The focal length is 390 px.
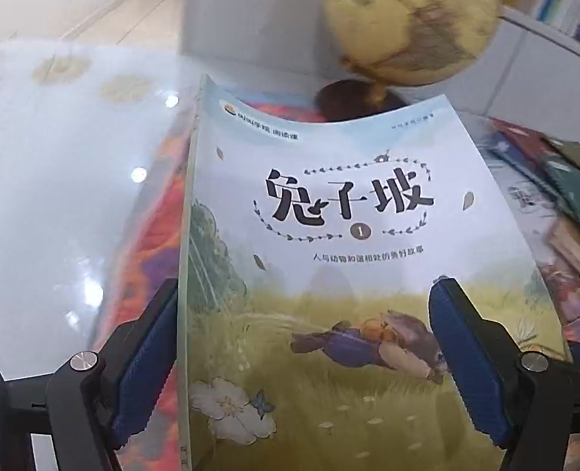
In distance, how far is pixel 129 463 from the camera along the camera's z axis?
0.162m

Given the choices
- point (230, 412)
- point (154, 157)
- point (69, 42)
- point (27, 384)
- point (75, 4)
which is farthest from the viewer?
point (75, 4)

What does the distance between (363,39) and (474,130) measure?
0.286 metres

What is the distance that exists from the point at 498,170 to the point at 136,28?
2.617 metres

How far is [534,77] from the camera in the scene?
51.0 cm

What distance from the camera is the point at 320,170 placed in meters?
0.189

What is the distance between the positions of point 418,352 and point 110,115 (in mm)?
370

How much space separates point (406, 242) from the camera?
0.561 feet

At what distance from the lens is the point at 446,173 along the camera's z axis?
0.184 m

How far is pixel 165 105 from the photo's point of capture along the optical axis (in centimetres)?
39.7

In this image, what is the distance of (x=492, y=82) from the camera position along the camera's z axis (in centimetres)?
52.4

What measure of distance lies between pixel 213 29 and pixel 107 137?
9.27 inches

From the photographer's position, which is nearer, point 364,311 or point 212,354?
point 212,354

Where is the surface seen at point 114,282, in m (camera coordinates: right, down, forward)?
(-0.115, 0.033, 0.233)

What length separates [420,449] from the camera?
0.407 feet

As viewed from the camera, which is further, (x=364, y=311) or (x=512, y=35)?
(x=512, y=35)

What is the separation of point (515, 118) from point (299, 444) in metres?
0.663

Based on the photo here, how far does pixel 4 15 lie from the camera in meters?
1.188

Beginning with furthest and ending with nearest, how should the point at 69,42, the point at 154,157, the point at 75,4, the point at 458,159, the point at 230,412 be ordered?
the point at 75,4 > the point at 69,42 > the point at 154,157 > the point at 458,159 > the point at 230,412

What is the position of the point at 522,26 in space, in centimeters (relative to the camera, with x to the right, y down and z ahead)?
(36.0, -31.0, 44.6)

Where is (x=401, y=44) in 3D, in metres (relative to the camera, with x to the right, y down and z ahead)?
(0.101, -0.171, 0.306)

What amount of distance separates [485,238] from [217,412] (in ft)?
0.435

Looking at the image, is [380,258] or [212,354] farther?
[380,258]
